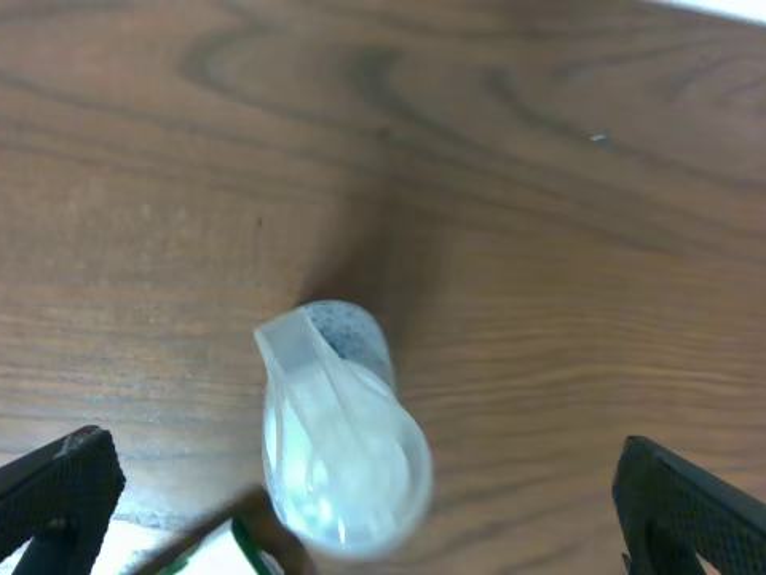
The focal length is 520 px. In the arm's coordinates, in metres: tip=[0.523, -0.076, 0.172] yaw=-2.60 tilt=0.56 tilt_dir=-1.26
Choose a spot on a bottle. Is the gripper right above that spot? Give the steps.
Bottle: pixel (348, 454)
Going straight down, the gripper lands at: (348, 456)
Offset right in the picture ~ 0.000 m
Offset up in the picture ~ 0.000 m
Picture right, in the arm's axes = (cos(yaw), sin(yaw)) = (cos(-2.60), sin(-2.60)) = (-0.857, -0.516)
Picture up, in the arm's axes = (-sin(yaw), cos(yaw)) = (0.516, -0.857)
Move = offset right * picture right + offset up * picture up = 0.000 * (-0.857, -0.516) + 0.000 * (0.516, -0.857) = (0.000, 0.000) m
Goal = tip + move = (0.523, -0.076) + (0.000, 0.000) = (0.523, -0.076) m
Length of the move = sqrt(0.000**2 + 0.000**2) = 0.000 m
Lined up (within 0.02 m)? 0.000 < 0.02, so yes
